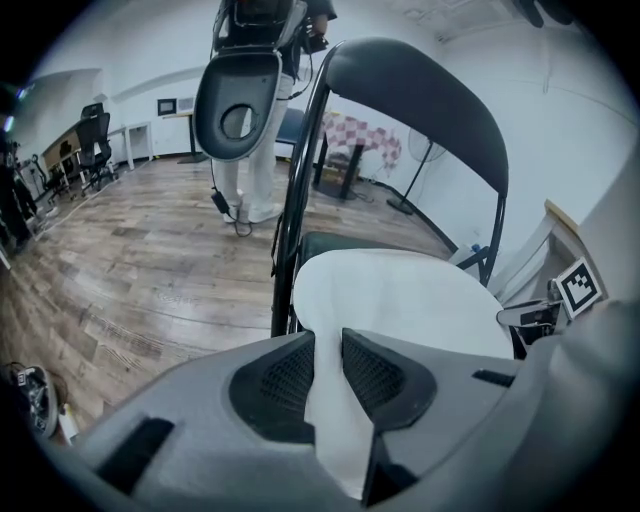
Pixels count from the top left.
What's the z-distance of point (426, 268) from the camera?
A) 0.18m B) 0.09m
A
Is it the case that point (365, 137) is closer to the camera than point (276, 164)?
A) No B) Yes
B
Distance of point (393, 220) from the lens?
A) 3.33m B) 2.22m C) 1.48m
C
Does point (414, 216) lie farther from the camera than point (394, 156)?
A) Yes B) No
A
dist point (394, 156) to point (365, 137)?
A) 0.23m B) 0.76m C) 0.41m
C
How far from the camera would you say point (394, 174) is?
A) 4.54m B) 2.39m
B
